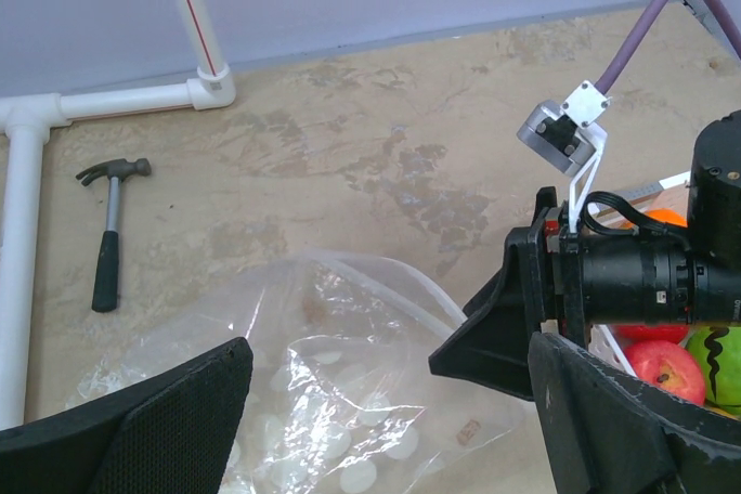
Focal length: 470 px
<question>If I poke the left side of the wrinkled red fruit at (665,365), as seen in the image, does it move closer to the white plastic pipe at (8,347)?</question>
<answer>no</answer>
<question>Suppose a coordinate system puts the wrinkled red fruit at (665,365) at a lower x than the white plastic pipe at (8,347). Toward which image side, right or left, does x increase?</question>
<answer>left</answer>
